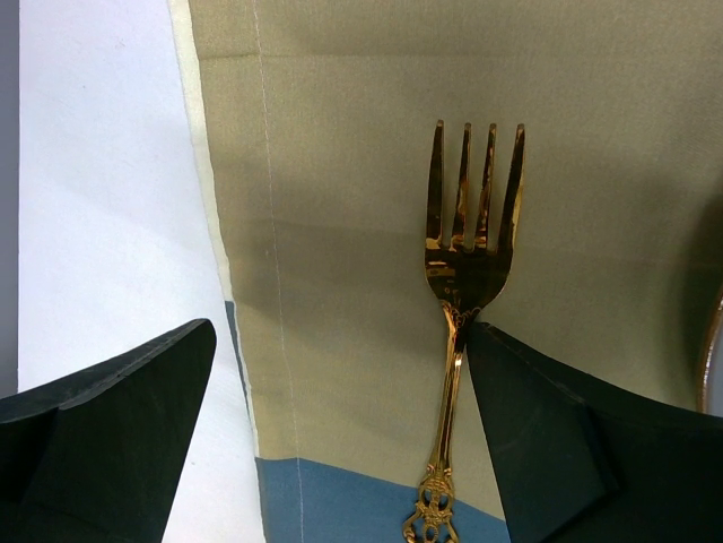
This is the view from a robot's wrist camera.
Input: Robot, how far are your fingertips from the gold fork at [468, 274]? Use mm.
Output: That's about 46 millimeters.
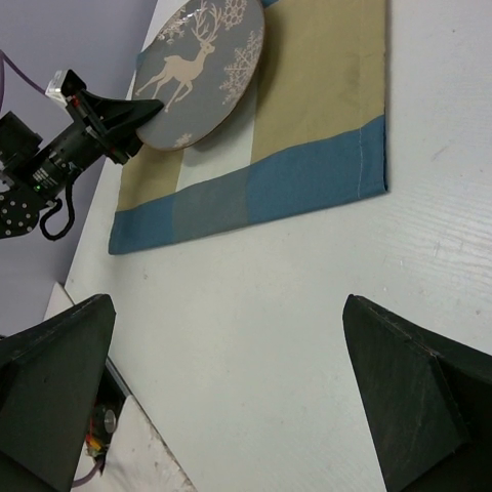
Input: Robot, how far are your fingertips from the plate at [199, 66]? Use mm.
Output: That's about 432 millimeters.
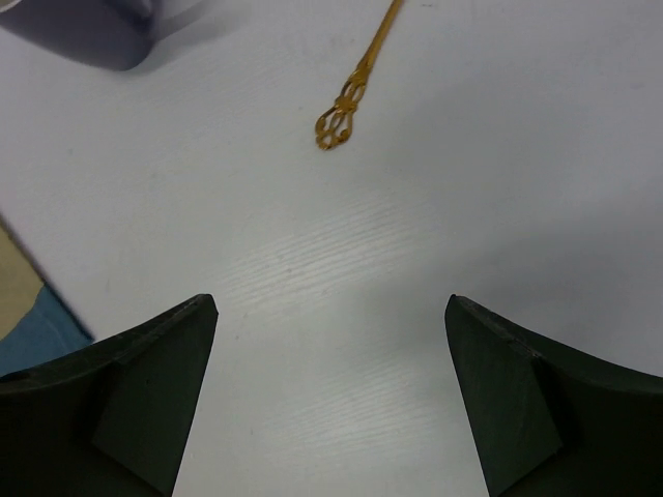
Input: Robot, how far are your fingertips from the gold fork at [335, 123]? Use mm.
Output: That's about 169 millimeters.
